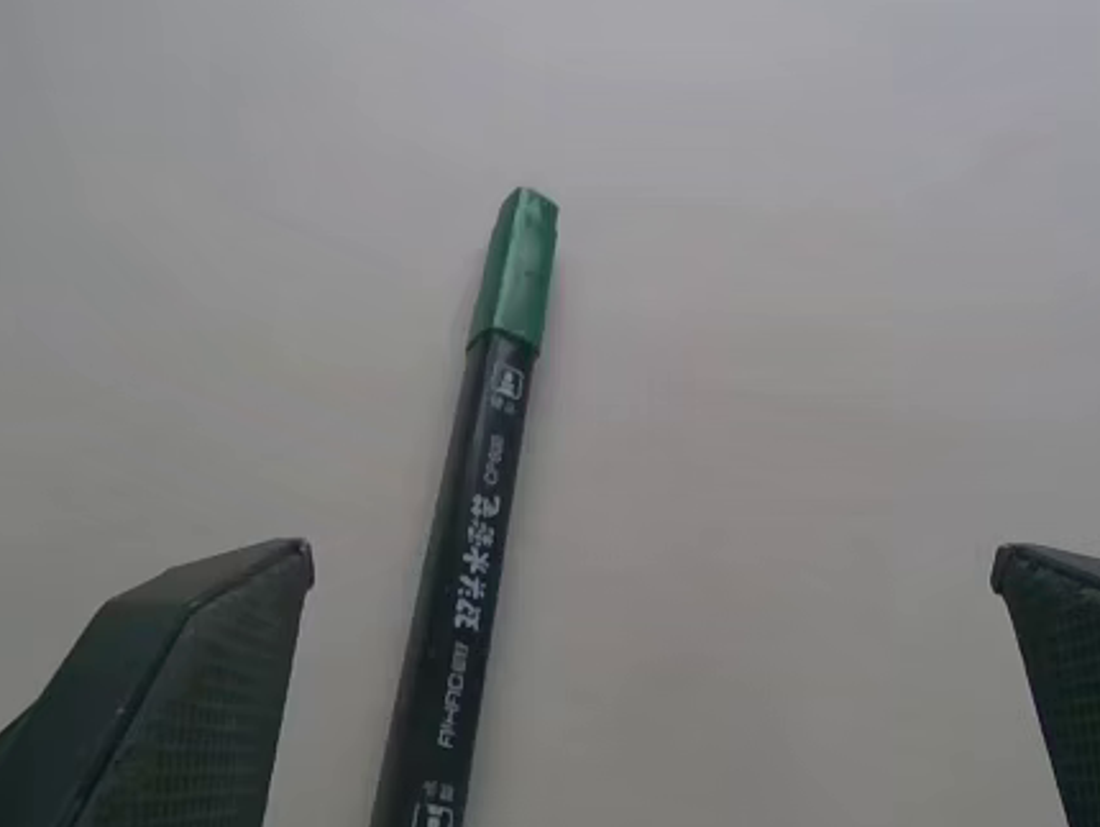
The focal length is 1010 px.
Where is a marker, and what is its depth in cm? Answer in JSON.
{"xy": [469, 569], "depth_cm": 14.4}
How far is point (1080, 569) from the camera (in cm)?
8.7
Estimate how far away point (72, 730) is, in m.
0.063
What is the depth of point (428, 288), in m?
0.167
